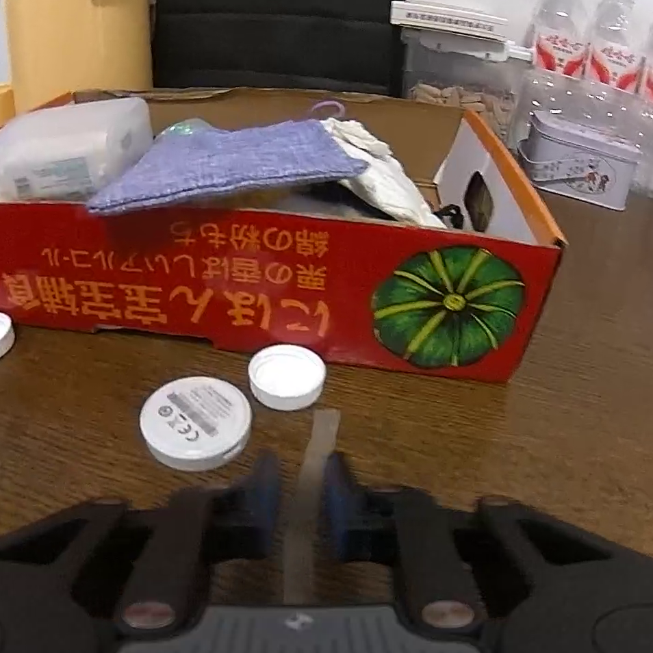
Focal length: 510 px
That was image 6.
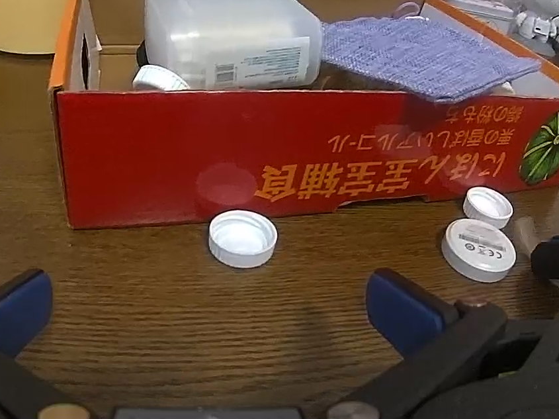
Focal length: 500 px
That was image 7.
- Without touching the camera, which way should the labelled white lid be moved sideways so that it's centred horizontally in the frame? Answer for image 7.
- Left.
